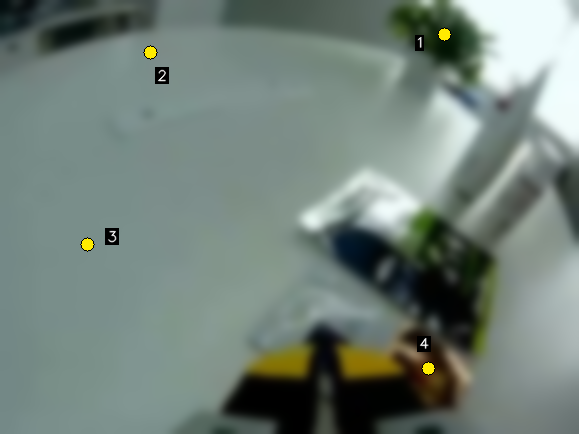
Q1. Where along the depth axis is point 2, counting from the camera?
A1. 40.8 centimeters

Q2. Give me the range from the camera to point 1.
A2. 58.6 centimeters

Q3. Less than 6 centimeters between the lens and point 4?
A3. no

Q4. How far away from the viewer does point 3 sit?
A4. 13.5 centimeters

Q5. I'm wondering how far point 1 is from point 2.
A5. 77.2 centimeters

